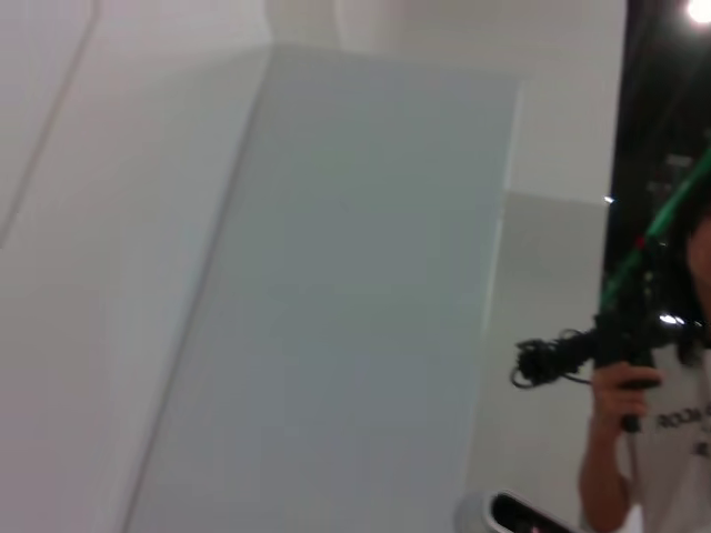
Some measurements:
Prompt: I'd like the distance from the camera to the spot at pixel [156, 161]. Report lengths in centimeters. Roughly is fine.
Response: 73

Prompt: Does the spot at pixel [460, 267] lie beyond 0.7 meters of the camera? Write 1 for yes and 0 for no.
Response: 1

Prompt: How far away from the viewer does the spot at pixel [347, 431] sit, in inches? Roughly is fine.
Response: 32

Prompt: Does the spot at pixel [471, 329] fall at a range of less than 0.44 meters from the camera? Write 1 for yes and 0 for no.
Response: 0

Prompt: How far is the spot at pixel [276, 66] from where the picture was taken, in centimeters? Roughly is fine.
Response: 100

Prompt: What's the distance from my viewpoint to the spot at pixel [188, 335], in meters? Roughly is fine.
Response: 0.88

